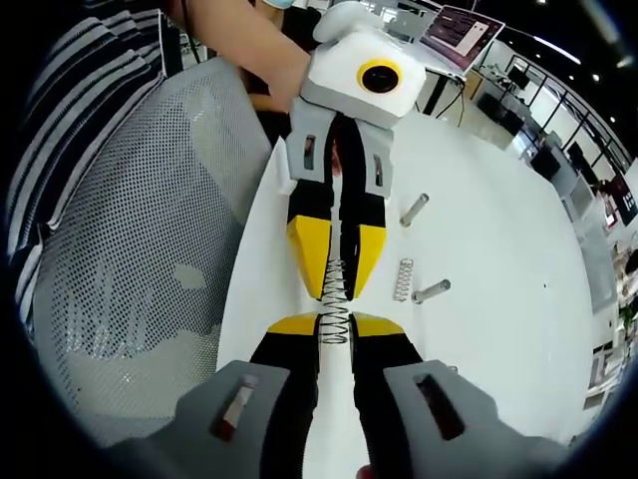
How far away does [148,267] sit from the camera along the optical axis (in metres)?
0.132

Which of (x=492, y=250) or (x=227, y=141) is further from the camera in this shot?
(x=492, y=250)

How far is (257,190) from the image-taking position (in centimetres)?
29.6

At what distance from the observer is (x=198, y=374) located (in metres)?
0.150

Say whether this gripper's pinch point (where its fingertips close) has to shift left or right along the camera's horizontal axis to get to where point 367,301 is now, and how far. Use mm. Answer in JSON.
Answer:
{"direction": "right", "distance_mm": 38}

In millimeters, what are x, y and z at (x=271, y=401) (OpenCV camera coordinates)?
(-15, 47, 42)

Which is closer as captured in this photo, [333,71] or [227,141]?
[333,71]

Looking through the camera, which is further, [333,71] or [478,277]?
[478,277]

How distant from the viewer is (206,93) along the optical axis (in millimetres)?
173

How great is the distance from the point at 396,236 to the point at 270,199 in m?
0.172

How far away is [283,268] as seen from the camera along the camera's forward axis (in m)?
0.219

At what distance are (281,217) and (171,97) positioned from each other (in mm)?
194

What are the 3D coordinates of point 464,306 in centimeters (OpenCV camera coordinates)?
(18.1, 10.1, 22.6)

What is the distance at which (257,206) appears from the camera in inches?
10.18

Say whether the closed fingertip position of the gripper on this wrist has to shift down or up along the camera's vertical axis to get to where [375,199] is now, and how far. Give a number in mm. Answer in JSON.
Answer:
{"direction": "up", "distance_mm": 83}

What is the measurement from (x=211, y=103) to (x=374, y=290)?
286mm

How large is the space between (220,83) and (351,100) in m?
0.183

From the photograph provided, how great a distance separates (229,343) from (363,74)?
0.243 m

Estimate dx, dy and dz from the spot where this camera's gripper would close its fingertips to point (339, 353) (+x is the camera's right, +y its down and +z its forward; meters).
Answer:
(0.007, 0.057, 0.054)

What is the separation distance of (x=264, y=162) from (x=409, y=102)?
0.245 meters

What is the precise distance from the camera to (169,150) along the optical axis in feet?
0.496

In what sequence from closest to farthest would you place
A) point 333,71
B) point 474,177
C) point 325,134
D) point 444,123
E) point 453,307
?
point 333,71 → point 325,134 → point 453,307 → point 474,177 → point 444,123

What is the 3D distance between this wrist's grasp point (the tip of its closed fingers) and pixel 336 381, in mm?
90

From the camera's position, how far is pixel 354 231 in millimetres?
132

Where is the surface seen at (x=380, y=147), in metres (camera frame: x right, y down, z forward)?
(0.039, -0.062, 0.146)

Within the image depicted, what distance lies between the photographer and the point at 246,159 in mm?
266

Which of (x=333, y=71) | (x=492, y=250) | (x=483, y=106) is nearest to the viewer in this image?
(x=333, y=71)
